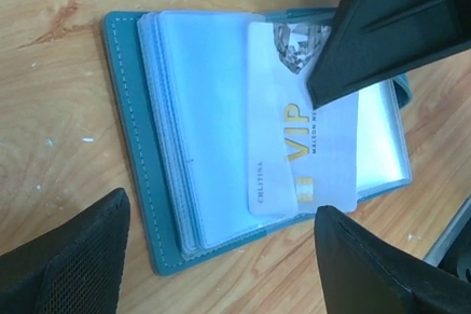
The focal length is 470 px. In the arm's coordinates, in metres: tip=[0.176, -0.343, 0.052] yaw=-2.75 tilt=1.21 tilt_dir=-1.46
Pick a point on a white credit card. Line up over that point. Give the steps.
White credit card: at (316, 133)
Where the gripper would land: (163, 223)
Error right in the picture ≈ 0.068 m
Error up in the picture ≈ 0.045 m
Picture right, in the arm's axes = (cos(yaw), sin(yaw)) = (cos(-2.75), sin(-2.75)) = (-0.924, -0.382)
Picture up, in the arm's axes = (-sin(yaw), cos(yaw)) = (0.382, -0.924)
Move = error right × picture right + error up × picture up = 0.068 × (-0.924, -0.382) + 0.045 × (0.382, -0.924) = (-0.046, -0.068) m
Target = tip + move = (0.176, -0.343) + (-0.046, -0.068) = (0.130, -0.411) m
Length of the move = √((-0.046)² + (-0.068)²) = 0.082 m
Lined up before moving (within 0.02 m)? 0.082 ≥ 0.02, so no
